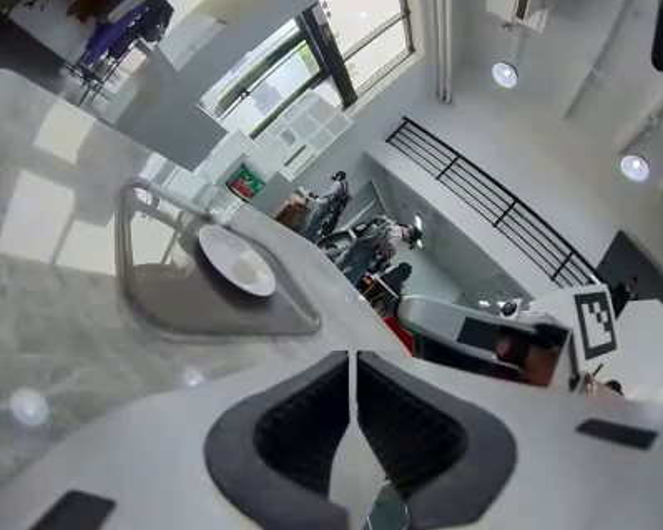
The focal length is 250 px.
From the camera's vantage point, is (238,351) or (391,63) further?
(391,63)

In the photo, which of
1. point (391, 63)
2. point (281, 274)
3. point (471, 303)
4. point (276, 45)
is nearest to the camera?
point (281, 274)

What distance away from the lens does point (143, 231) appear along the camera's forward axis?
26.7 cm

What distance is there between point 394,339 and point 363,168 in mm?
5281

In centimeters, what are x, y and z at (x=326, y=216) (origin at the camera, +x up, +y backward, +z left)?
(92.7, -475.9, 10.2)

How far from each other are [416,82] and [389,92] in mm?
876

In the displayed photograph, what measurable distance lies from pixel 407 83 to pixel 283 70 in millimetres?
2804

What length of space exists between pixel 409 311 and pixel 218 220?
0.420m

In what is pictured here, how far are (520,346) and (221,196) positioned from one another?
1.657ft

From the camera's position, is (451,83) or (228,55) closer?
(228,55)

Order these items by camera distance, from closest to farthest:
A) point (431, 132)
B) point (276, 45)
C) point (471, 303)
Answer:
point (276, 45), point (431, 132), point (471, 303)

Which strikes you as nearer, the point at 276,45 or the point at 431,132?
the point at 276,45

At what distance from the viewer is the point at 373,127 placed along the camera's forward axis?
4.598 meters

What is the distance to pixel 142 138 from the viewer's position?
4.129 feet

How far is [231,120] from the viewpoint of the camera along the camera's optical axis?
3.084 m

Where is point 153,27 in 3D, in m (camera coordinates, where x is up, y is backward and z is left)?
(1.975, -1.332, 1.624)

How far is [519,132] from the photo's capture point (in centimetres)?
404.9

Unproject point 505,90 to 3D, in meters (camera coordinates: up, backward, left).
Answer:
(3.966, -4.155, -4.093)

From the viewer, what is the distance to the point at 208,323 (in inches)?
10.31

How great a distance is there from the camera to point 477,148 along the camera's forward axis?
14.337ft

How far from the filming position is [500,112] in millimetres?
4221

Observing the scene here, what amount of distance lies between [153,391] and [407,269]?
3899 mm

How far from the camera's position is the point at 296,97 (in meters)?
3.343
